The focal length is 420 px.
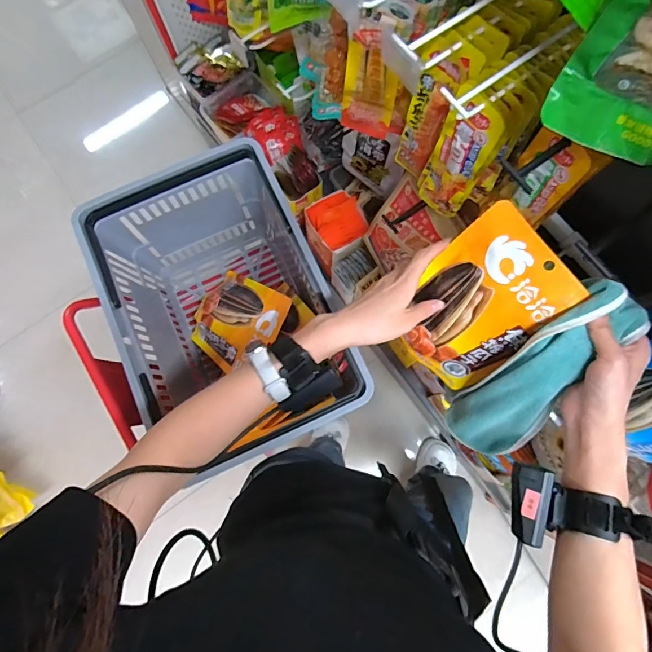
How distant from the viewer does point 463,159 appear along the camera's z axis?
52.8 cm

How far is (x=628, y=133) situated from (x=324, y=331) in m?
0.32

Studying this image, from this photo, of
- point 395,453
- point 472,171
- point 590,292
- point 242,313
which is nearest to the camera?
point 590,292

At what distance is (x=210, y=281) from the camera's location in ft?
2.60

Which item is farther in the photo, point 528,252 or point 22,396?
point 22,396

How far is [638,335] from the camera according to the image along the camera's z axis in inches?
14.92

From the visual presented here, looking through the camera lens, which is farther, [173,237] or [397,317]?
[173,237]

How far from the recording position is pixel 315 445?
1228 mm

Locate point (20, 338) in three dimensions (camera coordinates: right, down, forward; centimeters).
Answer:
(-111.3, 4.6, 152.0)

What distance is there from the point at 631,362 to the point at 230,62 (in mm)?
1393

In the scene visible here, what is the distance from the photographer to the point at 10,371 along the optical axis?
1.49 m

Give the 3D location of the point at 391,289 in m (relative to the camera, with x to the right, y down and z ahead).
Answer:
(0.067, -0.038, 0.424)

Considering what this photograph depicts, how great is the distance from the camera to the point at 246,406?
395 mm

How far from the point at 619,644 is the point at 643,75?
1.416ft

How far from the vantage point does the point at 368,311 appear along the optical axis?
416mm

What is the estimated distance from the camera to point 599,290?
1.239 feet

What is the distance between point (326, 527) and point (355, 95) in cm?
60.6

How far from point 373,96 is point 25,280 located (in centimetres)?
167.5

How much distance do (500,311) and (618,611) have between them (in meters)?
0.27

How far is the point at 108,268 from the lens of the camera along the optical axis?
60.1 centimetres

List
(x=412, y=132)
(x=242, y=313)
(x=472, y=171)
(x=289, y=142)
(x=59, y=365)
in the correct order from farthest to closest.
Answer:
1. (x=59, y=365)
2. (x=289, y=142)
3. (x=242, y=313)
4. (x=412, y=132)
5. (x=472, y=171)

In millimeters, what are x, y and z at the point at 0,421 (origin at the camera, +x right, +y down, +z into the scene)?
(-1139, 334, 1458)

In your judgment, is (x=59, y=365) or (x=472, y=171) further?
(x=59, y=365)
